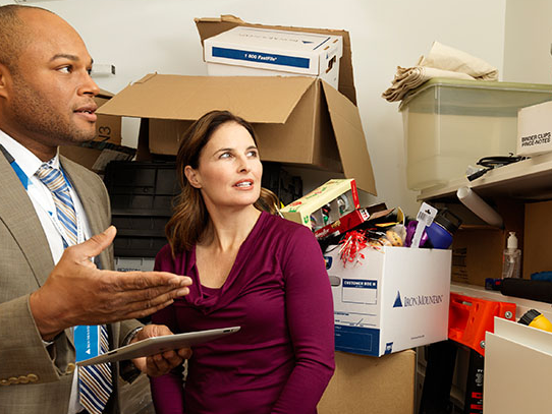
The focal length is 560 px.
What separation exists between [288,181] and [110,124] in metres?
0.85

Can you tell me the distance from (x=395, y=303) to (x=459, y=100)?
2.57ft

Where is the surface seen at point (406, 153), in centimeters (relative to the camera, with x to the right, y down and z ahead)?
(53, -21, 226)

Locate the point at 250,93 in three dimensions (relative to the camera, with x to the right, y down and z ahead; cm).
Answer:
(-8, -38, 198)

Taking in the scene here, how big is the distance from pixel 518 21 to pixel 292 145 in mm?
1297

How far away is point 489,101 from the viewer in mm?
1961

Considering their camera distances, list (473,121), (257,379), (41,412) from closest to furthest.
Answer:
(41,412) < (257,379) < (473,121)

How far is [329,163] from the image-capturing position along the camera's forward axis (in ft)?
7.91

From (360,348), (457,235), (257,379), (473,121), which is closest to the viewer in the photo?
(257,379)

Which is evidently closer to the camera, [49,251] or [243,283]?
[49,251]

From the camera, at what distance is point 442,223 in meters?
1.99

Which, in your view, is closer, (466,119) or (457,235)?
(466,119)

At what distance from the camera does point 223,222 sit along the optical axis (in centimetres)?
154

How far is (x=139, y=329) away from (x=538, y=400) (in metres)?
1.00

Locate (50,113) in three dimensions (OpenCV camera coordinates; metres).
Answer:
(-0.47, -0.19, 1.25)

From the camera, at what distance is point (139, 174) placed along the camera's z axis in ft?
7.42

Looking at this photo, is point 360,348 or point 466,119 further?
point 466,119

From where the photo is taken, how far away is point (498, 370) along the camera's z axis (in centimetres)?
108

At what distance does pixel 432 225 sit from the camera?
1867 mm

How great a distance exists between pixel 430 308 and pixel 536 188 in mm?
511

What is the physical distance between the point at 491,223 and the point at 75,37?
146 centimetres

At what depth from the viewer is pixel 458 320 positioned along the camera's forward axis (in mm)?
1897

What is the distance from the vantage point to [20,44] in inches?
49.6
